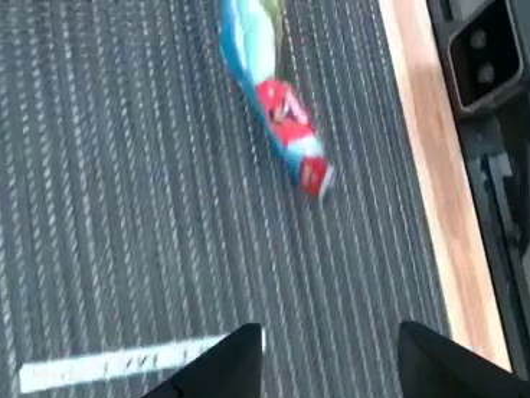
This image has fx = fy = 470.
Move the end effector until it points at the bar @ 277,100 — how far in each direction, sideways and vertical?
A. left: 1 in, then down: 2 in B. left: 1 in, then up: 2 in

B. left: 1 in, then up: 2 in

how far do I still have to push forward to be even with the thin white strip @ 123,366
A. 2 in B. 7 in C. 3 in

C. 3 in

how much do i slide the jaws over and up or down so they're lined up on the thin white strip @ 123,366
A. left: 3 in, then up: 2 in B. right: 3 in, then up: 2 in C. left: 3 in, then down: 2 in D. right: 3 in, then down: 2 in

C. left: 3 in, then down: 2 in

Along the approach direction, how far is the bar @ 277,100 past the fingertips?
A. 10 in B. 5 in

B. 5 in

